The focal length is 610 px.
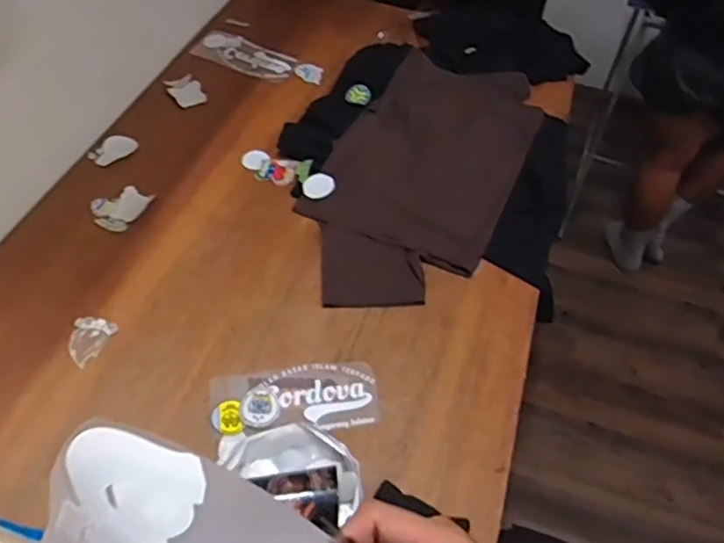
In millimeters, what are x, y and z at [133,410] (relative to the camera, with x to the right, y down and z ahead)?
(-328, 199, 885)

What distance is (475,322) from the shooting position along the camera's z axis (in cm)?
103.1

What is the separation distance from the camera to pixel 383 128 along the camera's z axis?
1.255m

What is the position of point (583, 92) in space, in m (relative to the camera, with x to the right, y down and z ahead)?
(0.865, -0.697, 2.386)

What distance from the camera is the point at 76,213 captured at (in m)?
1.122

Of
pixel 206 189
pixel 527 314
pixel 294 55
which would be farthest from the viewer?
pixel 294 55

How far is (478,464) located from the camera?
2.813 ft

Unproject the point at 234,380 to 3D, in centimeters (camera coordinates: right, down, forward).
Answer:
(-19.0, 16.1, 91.6)

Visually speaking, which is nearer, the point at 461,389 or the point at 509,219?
the point at 461,389

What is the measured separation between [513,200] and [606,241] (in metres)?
1.286

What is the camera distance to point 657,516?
1659 millimetres

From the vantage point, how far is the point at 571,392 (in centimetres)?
188.2

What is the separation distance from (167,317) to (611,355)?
1490 mm

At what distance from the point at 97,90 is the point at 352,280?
2.138 ft

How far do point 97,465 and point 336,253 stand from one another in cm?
84.3

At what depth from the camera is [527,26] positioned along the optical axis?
161.3cm

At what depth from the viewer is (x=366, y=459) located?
2.838 feet

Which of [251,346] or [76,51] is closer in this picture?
[251,346]

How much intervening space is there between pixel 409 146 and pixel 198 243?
0.453m

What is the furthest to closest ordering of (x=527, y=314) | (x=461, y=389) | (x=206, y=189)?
(x=206, y=189) → (x=527, y=314) → (x=461, y=389)

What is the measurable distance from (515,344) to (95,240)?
74.1 cm

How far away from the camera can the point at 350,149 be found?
1.197 meters

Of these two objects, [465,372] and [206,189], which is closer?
[465,372]
